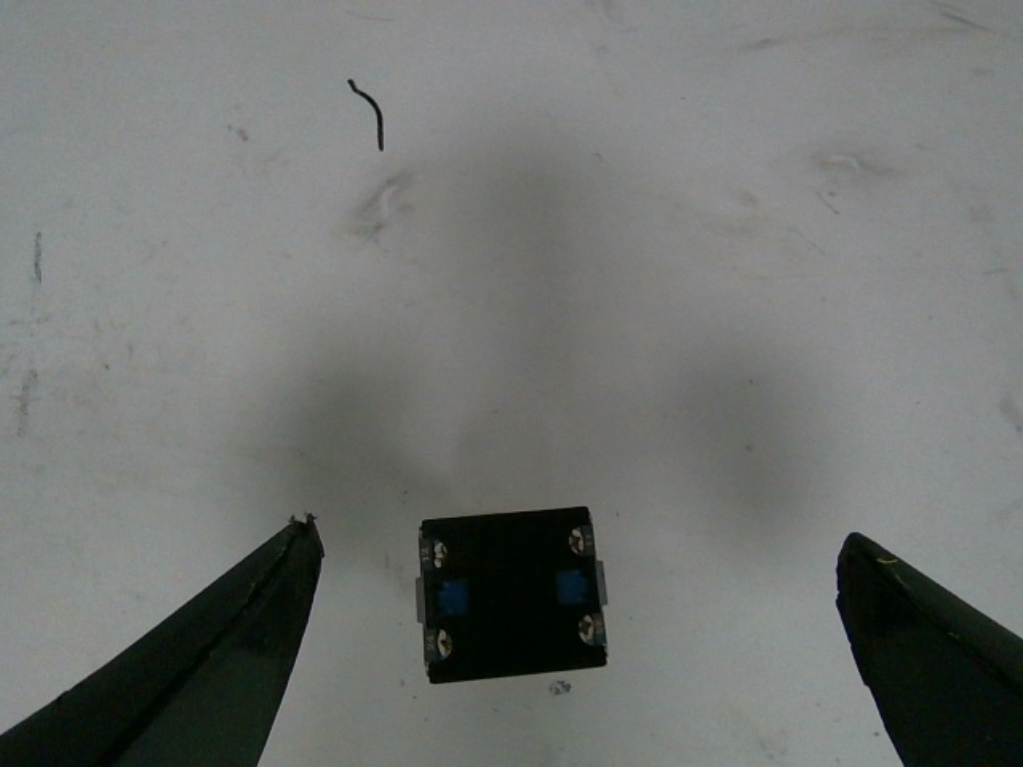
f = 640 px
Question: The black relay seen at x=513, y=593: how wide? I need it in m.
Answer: It's about 0.034 m across.

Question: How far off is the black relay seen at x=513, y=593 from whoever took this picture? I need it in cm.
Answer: Depth: 11.6 cm.

